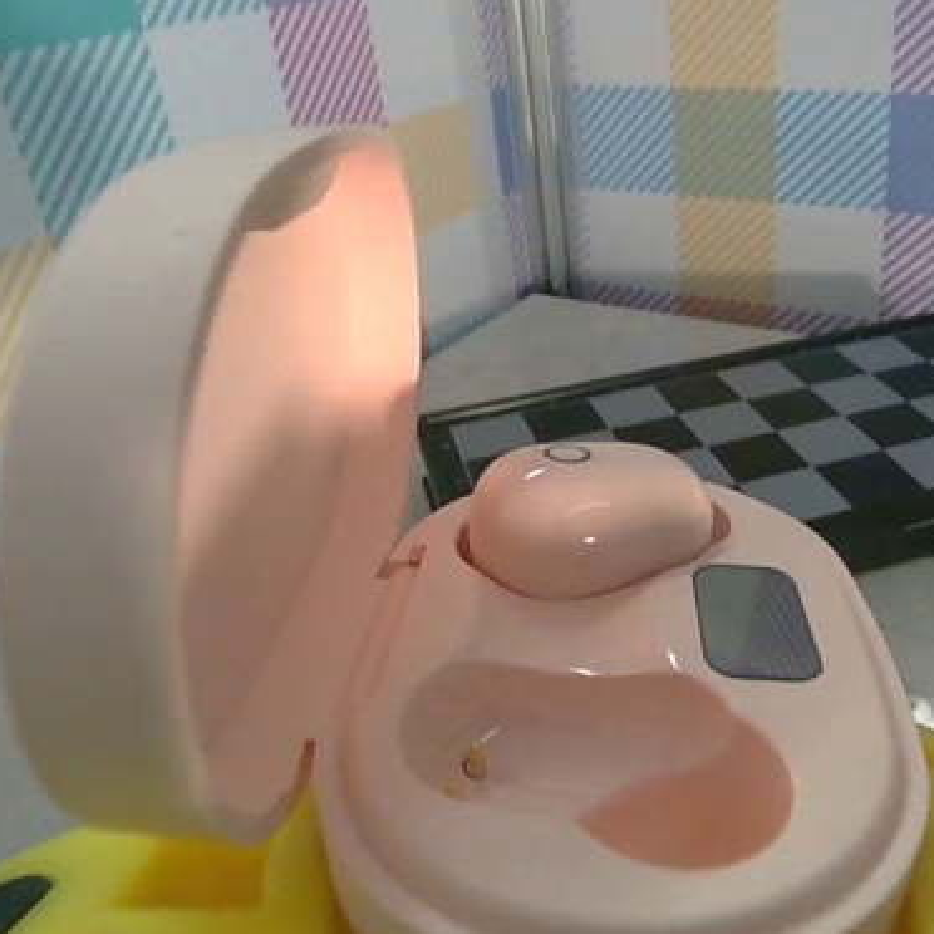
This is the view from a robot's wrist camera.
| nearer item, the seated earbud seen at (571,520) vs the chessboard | the seated earbud |
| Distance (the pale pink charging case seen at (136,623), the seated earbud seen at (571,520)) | 4.0 cm |
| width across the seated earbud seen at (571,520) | 2.1 cm |
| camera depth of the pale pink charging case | 4.5 cm |
